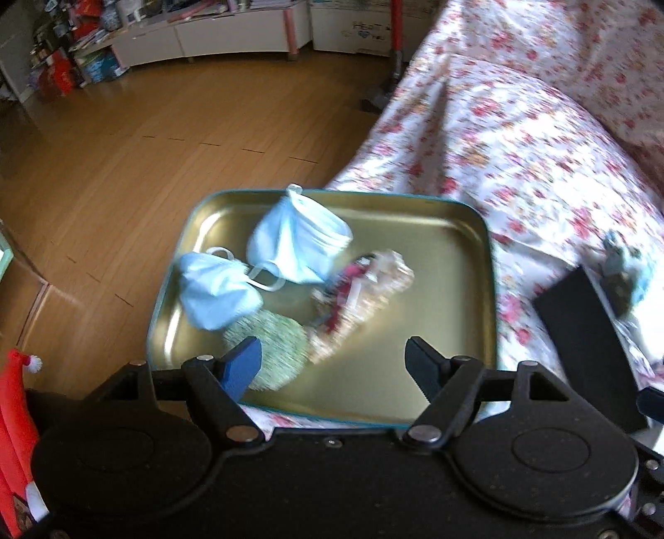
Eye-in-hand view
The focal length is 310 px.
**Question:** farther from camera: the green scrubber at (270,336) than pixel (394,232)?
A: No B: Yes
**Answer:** A

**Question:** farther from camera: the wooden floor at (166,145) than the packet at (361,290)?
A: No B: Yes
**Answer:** B

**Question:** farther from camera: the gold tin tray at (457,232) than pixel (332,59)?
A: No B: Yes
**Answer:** A

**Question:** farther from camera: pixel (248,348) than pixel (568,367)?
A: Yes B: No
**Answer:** B

